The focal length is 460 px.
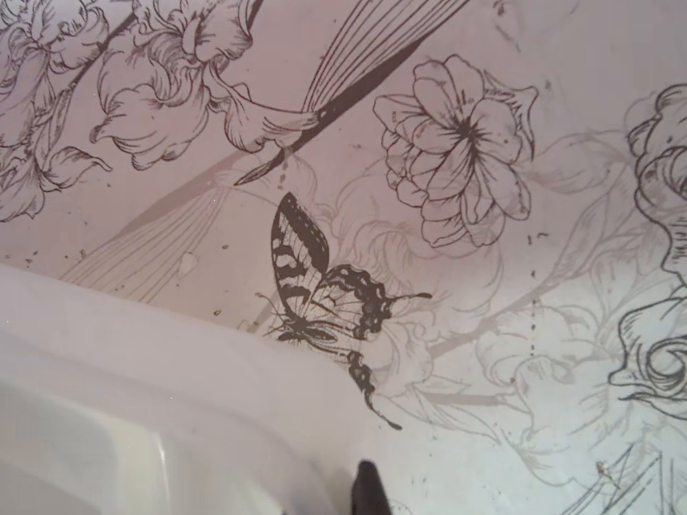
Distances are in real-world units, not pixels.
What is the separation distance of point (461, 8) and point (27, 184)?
203 millimetres

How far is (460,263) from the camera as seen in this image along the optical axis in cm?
16.3

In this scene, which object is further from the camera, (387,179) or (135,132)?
(135,132)

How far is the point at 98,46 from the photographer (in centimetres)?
20.0

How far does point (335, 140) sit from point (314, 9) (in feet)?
0.16

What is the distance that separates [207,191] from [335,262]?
0.201 feet

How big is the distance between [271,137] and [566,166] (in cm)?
10.7

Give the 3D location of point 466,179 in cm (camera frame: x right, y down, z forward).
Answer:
(4.3, -2.6, 16.2)

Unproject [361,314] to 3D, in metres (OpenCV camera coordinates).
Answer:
(0.006, 0.019, 0.172)

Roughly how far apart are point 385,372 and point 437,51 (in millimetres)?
110

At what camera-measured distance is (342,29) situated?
0.563 feet

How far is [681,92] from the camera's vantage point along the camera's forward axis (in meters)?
0.14

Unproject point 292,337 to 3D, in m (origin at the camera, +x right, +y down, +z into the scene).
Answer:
(-0.020, 0.028, 0.179)

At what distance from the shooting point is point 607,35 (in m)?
0.15

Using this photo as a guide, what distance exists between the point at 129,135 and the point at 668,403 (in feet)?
0.72

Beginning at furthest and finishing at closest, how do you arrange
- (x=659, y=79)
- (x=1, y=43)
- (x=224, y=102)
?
(x=1, y=43)
(x=224, y=102)
(x=659, y=79)

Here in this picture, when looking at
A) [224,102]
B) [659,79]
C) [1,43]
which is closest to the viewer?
[659,79]

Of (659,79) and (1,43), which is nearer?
(659,79)

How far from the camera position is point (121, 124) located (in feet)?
0.65

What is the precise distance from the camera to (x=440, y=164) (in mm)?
164

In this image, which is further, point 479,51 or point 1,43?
point 1,43

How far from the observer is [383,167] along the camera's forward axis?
0.553ft

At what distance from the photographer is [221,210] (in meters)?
0.19
